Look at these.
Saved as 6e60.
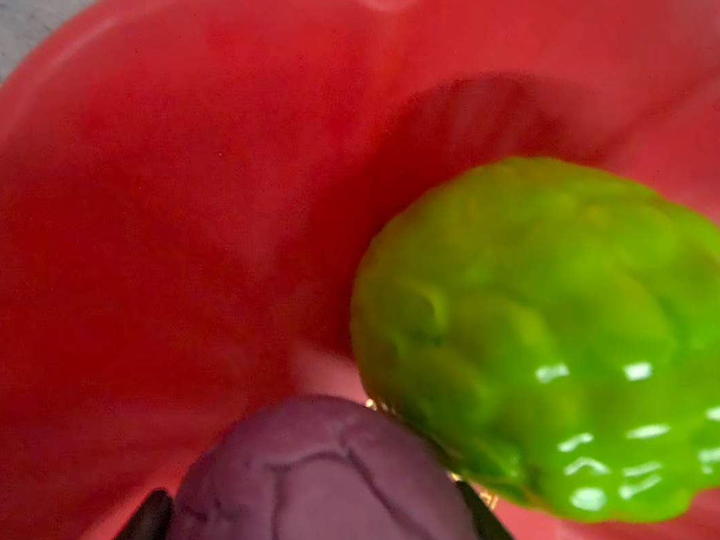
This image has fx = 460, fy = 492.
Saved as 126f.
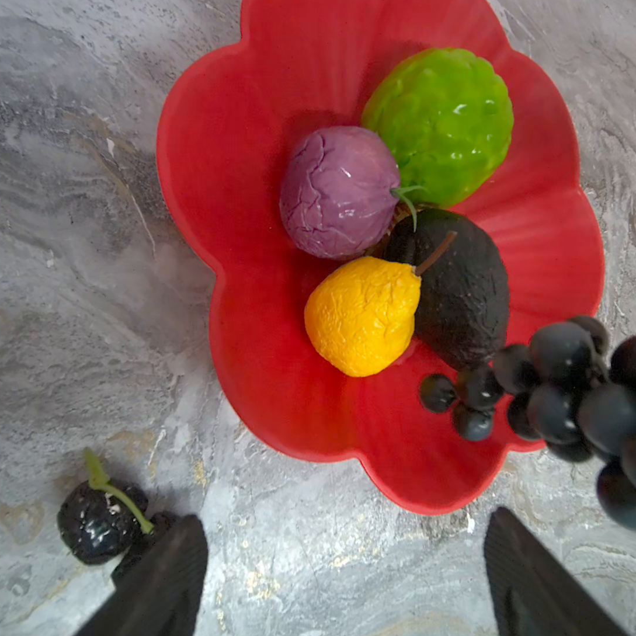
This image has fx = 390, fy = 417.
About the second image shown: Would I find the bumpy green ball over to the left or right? Right
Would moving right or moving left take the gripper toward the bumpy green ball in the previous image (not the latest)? Right
